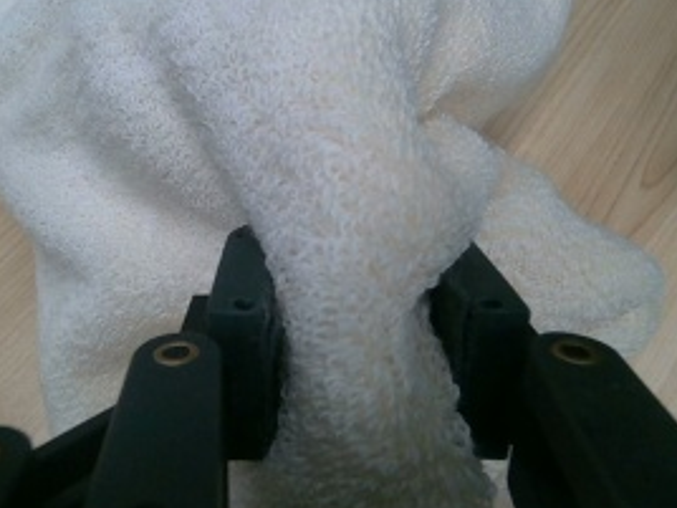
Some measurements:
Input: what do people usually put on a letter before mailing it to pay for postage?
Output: A stamp
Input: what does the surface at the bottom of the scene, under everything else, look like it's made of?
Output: Light wood or wood-look laminate
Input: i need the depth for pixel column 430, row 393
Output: 8.3 centimeters
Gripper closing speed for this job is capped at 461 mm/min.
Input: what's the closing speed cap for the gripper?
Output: The closing speed is capped at 461 mm/min.
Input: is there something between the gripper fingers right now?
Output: Yes, there's a bunched-up fold of cloth between them.
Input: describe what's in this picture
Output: Two black gripper fingers are pinching a fold of a white terry towel above a pale wood-grain surface.
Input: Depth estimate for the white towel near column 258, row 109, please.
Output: 8.5 centimeters
